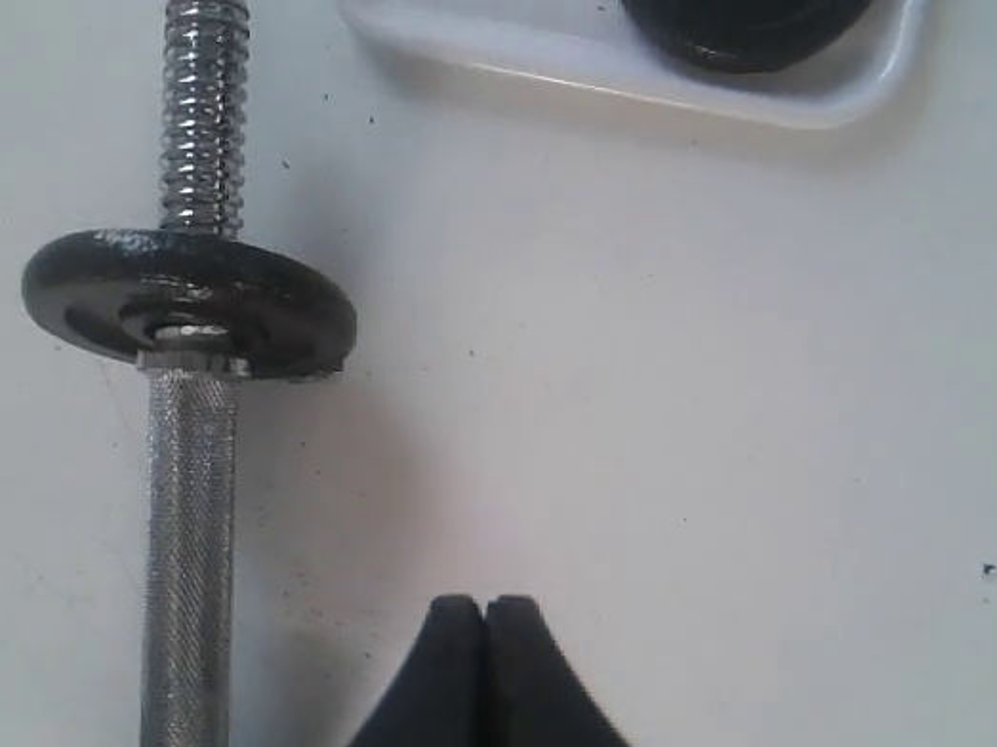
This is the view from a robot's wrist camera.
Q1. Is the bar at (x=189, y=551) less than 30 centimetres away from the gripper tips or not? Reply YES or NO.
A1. YES

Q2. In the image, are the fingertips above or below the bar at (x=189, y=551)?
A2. below

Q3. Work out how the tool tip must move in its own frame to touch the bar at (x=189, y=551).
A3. 8.0 centimetres to the left, 5.6 centimetres down, 13.2 centimetres forward

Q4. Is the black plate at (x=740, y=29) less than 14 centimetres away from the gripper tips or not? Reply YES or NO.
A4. NO

